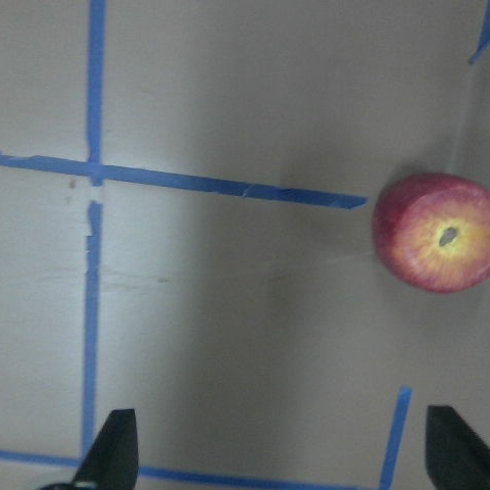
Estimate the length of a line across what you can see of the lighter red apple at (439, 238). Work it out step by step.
True span ≈ 6.8 cm
Opposite edges: (437, 291), (443, 174)
Span in pixels = √((443 − 437)² + (291 − 174)²) = 117 px
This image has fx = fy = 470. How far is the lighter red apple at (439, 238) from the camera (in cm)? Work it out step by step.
Depth = focal length × true span / span in pixels = 470 × 6.8 / 117 = 27.3 cm
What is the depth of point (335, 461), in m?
0.380
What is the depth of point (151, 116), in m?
0.313
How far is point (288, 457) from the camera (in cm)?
38.0
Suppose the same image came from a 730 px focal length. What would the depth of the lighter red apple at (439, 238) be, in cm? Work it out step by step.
Depth = focal length × true span / span in pixels = 730 × 6.8 / 117 = 42.4 cm
